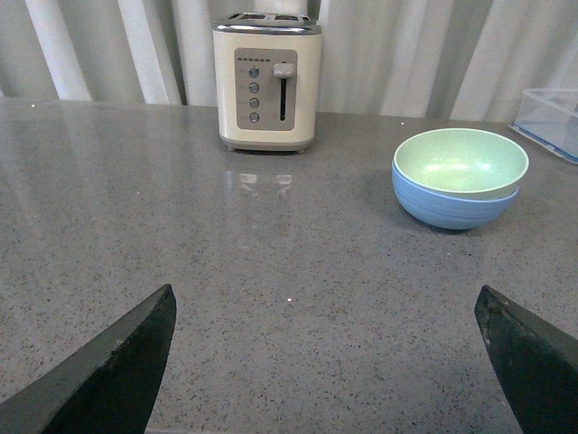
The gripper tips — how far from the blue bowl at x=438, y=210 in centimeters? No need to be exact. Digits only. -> 31
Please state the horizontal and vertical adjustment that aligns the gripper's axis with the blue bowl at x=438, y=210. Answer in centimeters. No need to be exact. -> 15 right / 11 down
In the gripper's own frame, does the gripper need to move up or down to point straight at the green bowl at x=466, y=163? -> down
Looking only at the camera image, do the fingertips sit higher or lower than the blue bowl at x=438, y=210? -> lower
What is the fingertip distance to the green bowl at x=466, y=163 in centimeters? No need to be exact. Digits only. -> 43
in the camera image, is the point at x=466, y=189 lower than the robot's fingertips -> no
